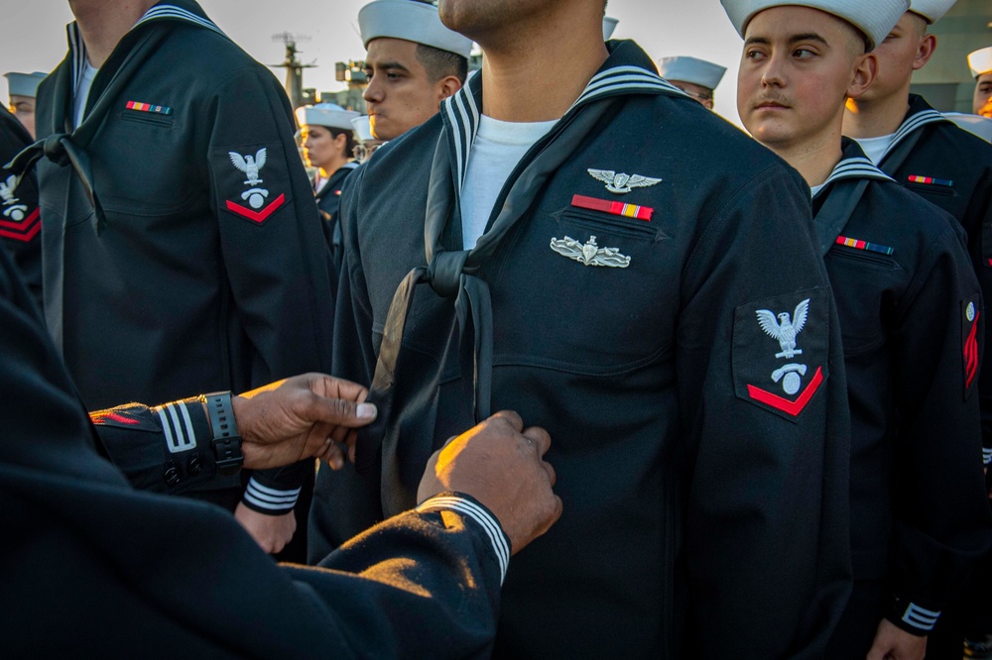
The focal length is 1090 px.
**please estimate depth for the uniform sleeve at <764, 427>**
About 0.931m

